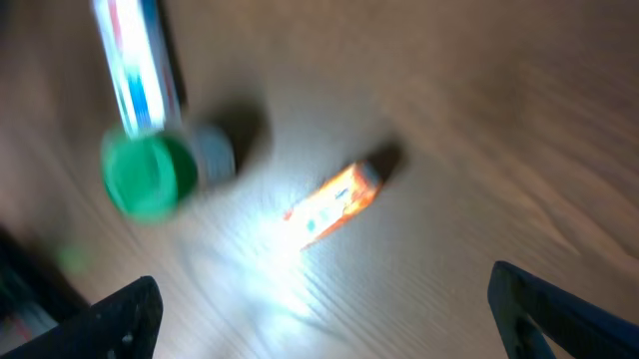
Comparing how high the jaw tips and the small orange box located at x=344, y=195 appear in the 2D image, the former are lower.
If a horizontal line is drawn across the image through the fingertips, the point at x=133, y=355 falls below it.
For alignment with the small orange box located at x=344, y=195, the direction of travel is right.
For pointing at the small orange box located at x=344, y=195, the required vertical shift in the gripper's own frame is down.
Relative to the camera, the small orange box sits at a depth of 22.3 centimeters.
